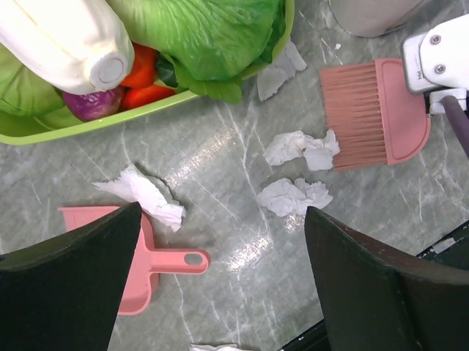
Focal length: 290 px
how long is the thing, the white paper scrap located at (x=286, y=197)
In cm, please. 8.5
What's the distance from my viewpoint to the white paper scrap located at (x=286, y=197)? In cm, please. 33.2
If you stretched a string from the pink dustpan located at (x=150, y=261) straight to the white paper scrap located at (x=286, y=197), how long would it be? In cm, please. 18.0
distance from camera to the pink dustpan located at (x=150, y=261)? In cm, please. 34.6
